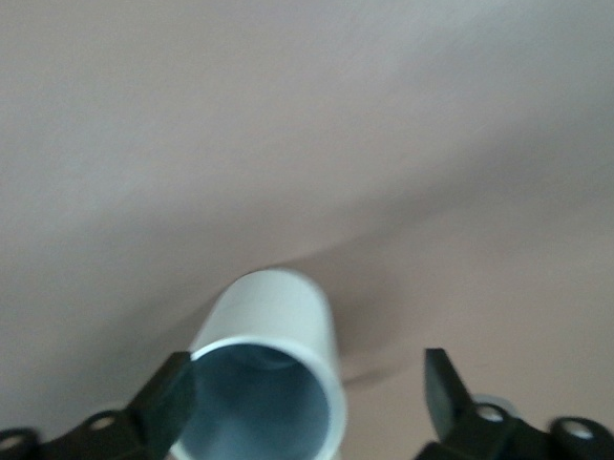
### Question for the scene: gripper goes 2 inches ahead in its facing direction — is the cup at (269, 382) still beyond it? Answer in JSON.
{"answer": true}

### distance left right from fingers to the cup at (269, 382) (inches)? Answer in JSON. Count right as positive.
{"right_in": -1.2}

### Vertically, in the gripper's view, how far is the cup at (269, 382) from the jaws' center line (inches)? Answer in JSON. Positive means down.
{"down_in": 2.3}

